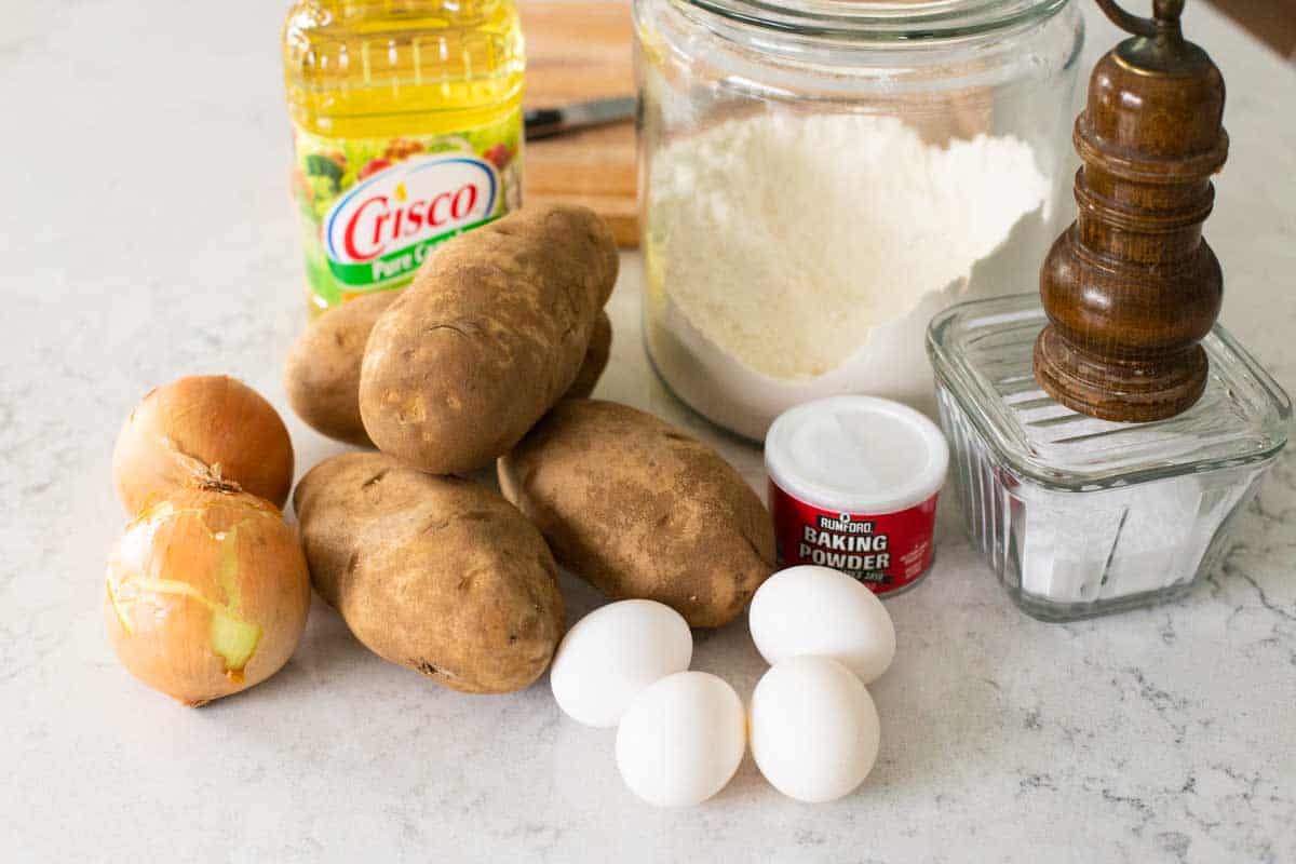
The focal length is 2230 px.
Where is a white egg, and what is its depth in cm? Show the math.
Location: (822, 621)
Opposite edges: (752, 598), (894, 643)
Size in the image = √((894 - 752)² + (643 - 598)²) = 149 px
Physical size ≈ 5.6 cm
Distance from the camera = focal length · physical size / size in the image = 2230 · 5.6 / 149 = 83.8 cm
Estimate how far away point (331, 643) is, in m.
0.887
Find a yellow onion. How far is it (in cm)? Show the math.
Location: (207, 593)
Opposite edges: (166, 692), (246, 495)
Size in the image = √((246 - 166)² + (692 - 495)²) = 213 px
Physical size ≈ 7.9 cm
Distance from the camera = focal length · physical size / size in the image = 2230 · 7.9 / 213 = 82.7 cm
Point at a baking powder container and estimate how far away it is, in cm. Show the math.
Location: (855, 487)
Opposite edges: (811, 402), (905, 589)
Size in the image = √((905 - 811)² + (589 - 402)²) = 209 px
Physical size ≈ 8.3 cm
Distance from the camera = focal length · physical size / size in the image = 2230 · 8.3 / 209 = 88.6 cm
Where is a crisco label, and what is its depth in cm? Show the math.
Location: (396, 202)
Opposite edges: (304, 239), (518, 148)
Size in the image = √((518 - 304)² + (239 - 148)²) = 233 px
Physical size ≈ 10.4 cm
Distance from the camera = focal length · physical size / size in the image = 2230 · 10.4 / 233 = 99.5 cm
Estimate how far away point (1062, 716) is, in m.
0.852
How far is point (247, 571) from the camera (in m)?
0.832
